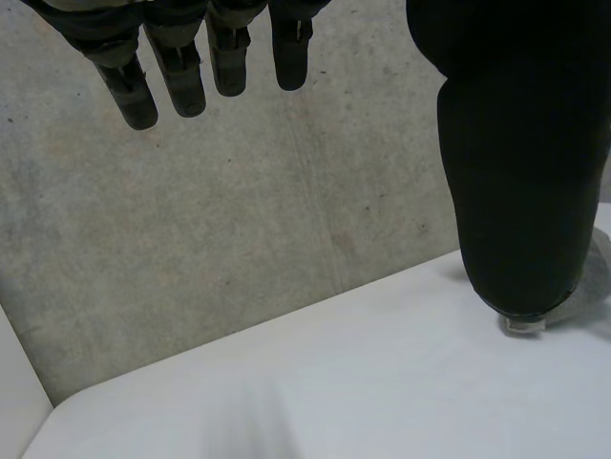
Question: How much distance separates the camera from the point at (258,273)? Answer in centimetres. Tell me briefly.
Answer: The point at (258,273) has a depth from the camera of 72.6 cm.

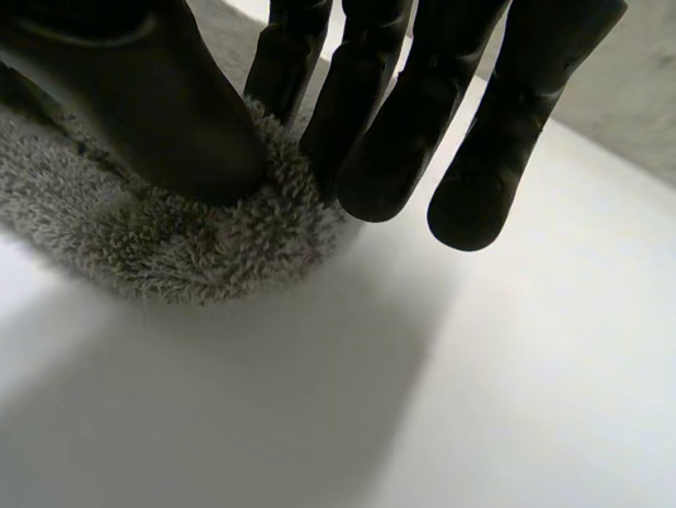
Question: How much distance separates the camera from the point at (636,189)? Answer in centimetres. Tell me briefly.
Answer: The point at (636,189) has a depth from the camera of 48.5 cm.

